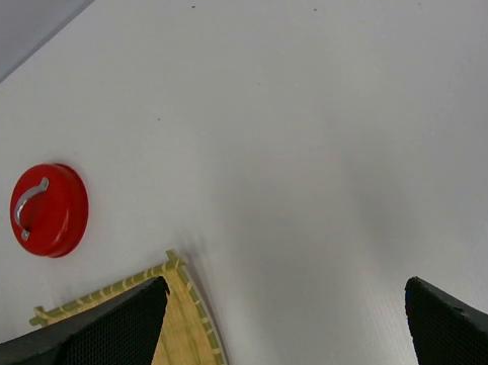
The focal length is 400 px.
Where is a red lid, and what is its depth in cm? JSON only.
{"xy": [49, 208], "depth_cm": 43.4}
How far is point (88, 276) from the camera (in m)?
0.439
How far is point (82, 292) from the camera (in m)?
0.442
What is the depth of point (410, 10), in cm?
30.8
